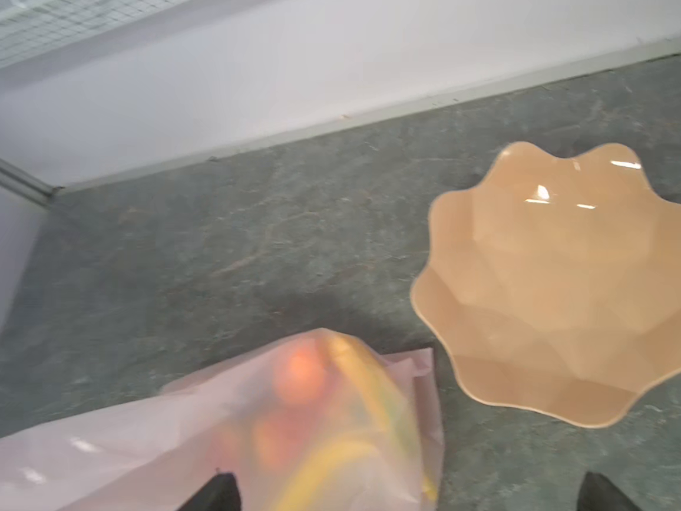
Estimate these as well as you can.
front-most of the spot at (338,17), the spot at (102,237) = the spot at (338,17)
